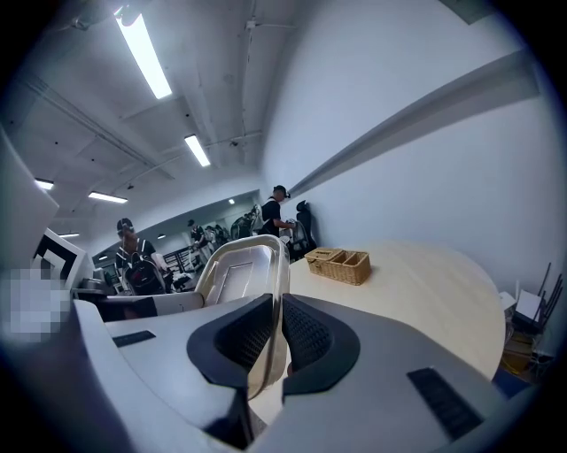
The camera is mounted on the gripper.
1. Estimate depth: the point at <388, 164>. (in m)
0.82 m
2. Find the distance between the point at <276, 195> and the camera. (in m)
2.08 m
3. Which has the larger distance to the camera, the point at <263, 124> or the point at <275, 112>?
the point at <263, 124>
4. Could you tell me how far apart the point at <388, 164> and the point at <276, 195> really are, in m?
1.55 m
